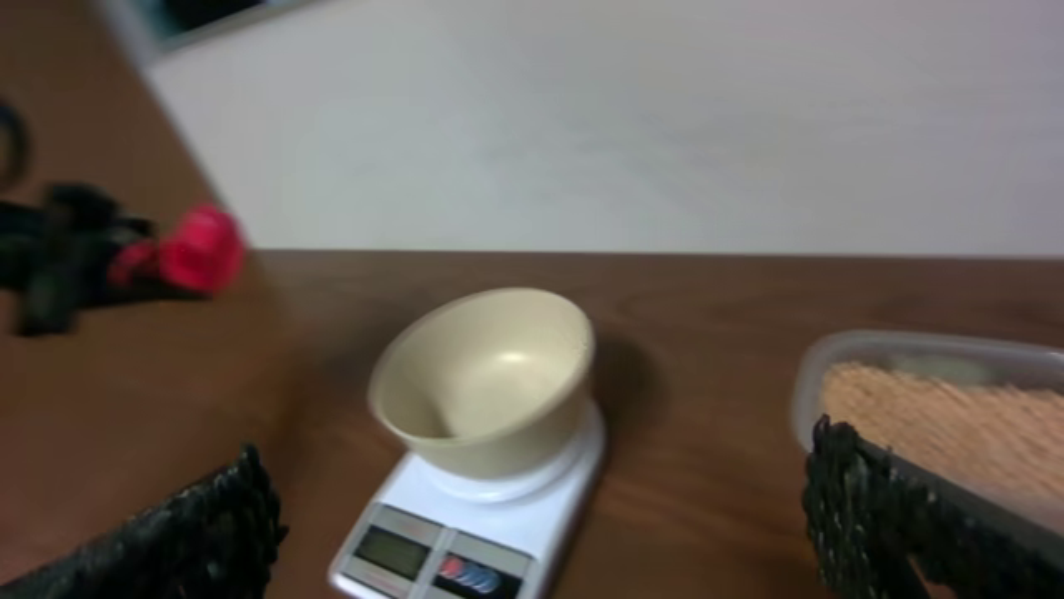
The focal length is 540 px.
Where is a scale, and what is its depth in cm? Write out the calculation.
Pixel: (456, 538)
Endpoints: (331, 565), (585, 494)
Size in pixels = sqrt((585 - 331)^2 + (565 - 494)^2) = 264 px
Actual size: about 19.5 cm
Depth = focal length * actual size / size in pixels = 540 * 19.5 / 264 = 39.9 cm
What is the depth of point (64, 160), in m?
0.813
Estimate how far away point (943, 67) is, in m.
0.433
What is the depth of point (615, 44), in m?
0.532
